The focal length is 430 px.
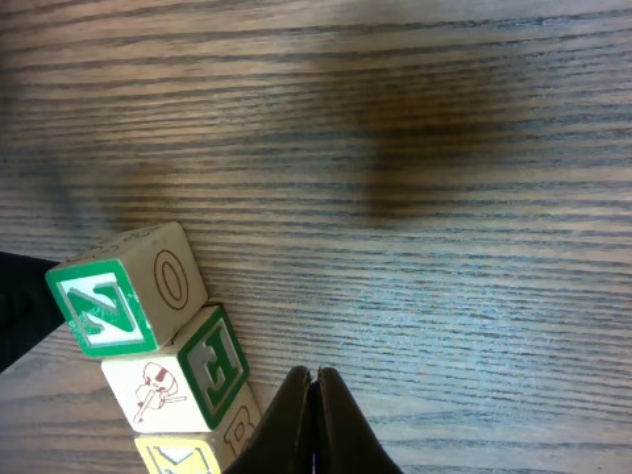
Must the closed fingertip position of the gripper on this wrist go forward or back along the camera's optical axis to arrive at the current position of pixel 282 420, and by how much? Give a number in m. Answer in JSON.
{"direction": "back", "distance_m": 0.026}

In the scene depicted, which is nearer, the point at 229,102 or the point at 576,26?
the point at 576,26

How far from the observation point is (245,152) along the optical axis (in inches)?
4.94

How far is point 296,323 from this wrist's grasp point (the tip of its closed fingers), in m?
0.049

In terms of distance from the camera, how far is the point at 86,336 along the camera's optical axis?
0.414 feet

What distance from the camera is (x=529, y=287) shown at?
11.8 cm

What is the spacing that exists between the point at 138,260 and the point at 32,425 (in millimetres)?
156

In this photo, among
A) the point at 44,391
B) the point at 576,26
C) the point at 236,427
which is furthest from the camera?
the point at 44,391

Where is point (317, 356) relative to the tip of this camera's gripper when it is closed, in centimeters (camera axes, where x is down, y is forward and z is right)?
(0.6, 5.1, 0.2)

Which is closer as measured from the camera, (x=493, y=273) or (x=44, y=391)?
(x=493, y=273)

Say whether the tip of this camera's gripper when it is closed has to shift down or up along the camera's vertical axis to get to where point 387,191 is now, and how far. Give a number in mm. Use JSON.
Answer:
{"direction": "up", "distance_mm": 47}

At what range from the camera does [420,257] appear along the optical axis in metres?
0.123

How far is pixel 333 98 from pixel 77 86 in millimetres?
83

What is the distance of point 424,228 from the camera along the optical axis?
0.120 metres

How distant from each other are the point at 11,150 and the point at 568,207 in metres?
0.178

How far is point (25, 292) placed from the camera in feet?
0.398

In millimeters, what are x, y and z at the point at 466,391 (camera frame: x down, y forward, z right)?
(49, 136, 48)

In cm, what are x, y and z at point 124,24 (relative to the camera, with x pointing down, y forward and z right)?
(-6.1, 12.1, -5.5)

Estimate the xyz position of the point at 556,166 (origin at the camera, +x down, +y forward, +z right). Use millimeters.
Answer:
(-17, 105, 59)

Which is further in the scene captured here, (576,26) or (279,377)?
(279,377)

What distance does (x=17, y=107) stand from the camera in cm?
14.1

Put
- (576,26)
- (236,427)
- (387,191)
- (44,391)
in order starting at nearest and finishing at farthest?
(576,26)
(387,191)
(236,427)
(44,391)

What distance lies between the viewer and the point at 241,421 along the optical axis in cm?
15.0

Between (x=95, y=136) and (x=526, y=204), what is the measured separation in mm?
131

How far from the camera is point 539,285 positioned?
117 mm
